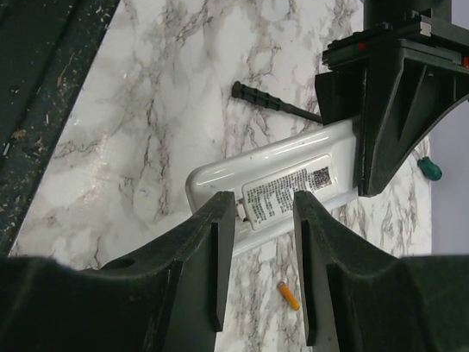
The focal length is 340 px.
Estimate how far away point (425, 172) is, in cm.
74.9
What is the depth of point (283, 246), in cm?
45.0
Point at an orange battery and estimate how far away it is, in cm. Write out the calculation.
Position in the image: (286, 292)
Endpoints: (279, 283), (298, 309)
Size in the image = sqrt((298 - 279)^2 + (309 - 283)^2) = 32 px
Physical size ≈ 4.3 cm
Depth = focal length * physical size / size in the image = 340 * 4.3 / 32 = 45.7 cm
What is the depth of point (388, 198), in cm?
64.2
